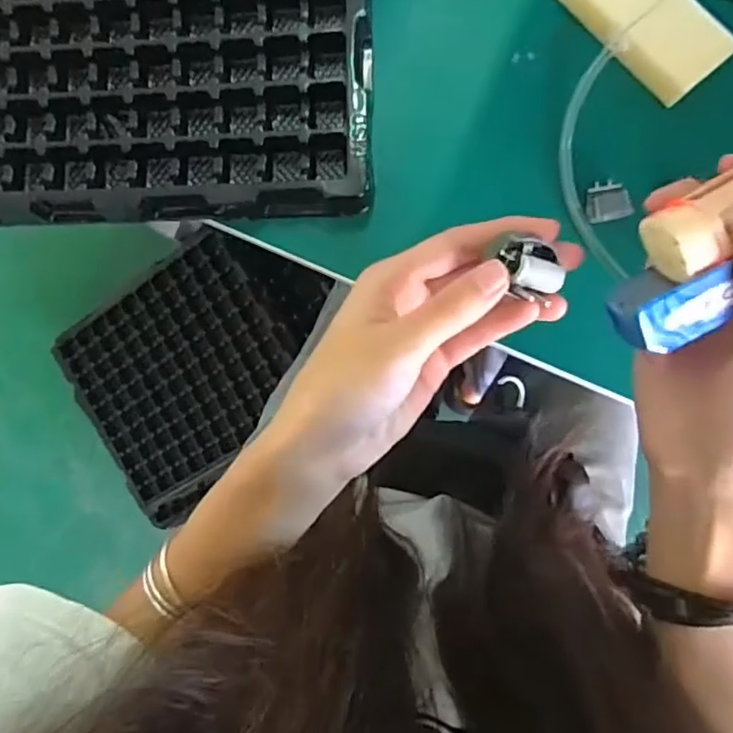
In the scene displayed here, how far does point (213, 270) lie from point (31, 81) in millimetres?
523

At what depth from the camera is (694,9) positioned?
1.308 feet

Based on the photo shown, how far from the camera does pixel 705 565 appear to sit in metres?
0.296

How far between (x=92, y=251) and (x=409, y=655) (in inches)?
42.50

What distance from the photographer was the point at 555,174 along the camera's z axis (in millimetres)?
431

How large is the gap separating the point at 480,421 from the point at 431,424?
0.044 meters

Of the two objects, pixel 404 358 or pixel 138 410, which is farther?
pixel 138 410

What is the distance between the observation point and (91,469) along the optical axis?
122.0 cm

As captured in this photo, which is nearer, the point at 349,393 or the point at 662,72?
the point at 349,393

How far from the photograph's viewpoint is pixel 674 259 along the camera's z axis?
8.98 inches

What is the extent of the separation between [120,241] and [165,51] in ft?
2.598

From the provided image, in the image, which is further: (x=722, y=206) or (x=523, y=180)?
(x=523, y=180)

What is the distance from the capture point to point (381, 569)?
36.9cm

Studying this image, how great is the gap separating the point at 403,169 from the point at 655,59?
0.589 ft

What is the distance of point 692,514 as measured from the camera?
0.289 metres

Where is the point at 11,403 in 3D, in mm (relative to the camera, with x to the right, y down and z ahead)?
(-750, 70, 1216)

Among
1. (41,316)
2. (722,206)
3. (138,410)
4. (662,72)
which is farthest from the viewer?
(41,316)

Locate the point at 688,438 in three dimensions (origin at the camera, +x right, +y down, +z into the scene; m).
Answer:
(0.134, 0.028, 0.274)

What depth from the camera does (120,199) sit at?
1.359 feet

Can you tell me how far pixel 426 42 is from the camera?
43.9cm

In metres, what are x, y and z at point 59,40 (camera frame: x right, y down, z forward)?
(-0.240, -0.254, 0.426)

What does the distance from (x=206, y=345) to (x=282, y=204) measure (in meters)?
0.587

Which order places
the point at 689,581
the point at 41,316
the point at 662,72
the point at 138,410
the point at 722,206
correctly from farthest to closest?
the point at 41,316, the point at 138,410, the point at 662,72, the point at 689,581, the point at 722,206
